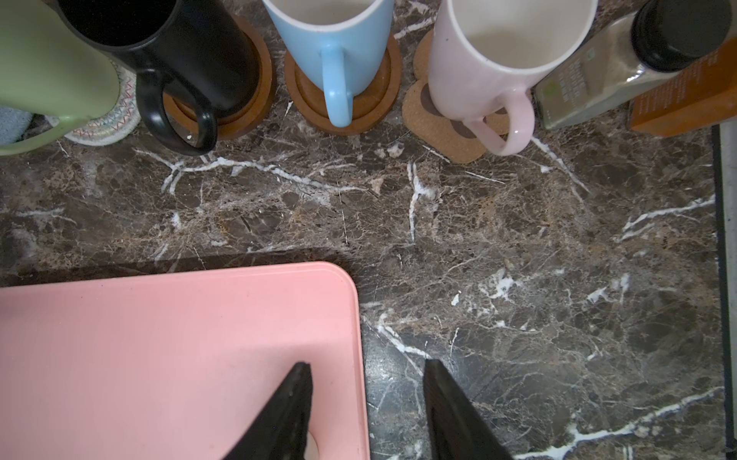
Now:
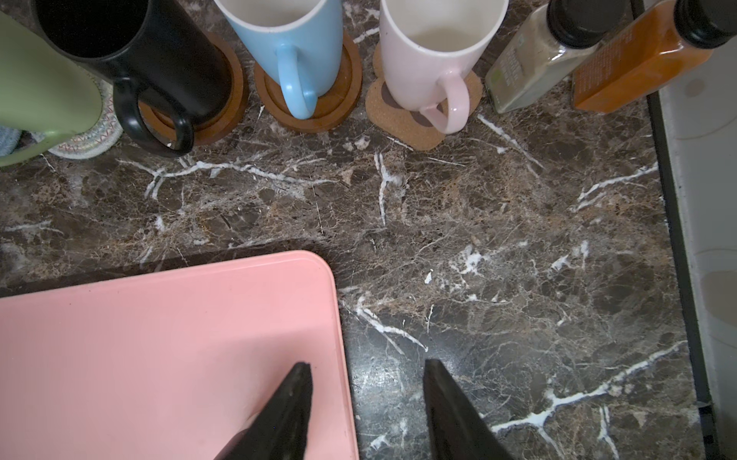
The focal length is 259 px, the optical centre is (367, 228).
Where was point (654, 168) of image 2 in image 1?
[710, 201]
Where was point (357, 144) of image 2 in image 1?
[390, 151]
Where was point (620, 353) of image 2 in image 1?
[651, 393]
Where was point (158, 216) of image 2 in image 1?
[175, 213]
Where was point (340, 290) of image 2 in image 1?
[361, 305]
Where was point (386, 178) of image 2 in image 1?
[418, 191]
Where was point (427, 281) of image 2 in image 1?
[454, 303]
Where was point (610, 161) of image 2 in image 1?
[663, 190]
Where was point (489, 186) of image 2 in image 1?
[528, 207]
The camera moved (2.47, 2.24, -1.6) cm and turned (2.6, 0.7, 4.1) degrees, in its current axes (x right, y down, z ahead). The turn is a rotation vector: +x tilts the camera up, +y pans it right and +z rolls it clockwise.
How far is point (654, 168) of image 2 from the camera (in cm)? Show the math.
In image 1: (710, 201)
Lens distortion: small
Without the rotation = (710, 201) rotated by (-2.6, -0.7, -4.1) degrees = (697, 189)
Parallax in x = 697 − 654 = 43 px
Pixels from centre = 697 − 367 = 330 px
Depth = (focal length × move right − pixels from centre × move ahead) ÷ parallax = (259 × 2.47 − 330 × (-1.6)) ÷ 43 = (639.73 − (-528)) ÷ 43 = 1167.73 ÷ 43 = 27.2 cm
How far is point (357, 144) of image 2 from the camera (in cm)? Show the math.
In image 1: (390, 151)
Lens distortion: small
Without the rotation = (390, 151) rotated by (-2.6, -0.7, -4.1) degrees = (381, 162)
Parallax in x = 381 − 357 = 24 px
Pixels from centre = 381 − 367 = 14 px
Depth = (focal length × move right − pixels from centre × move ahead) ÷ parallax = (259 × 2.47 − 14 × (-1.6)) ÷ 24 = (639.73 − (-22.4)) ÷ 24 = 662.13 ÷ 24 = 27.6 cm
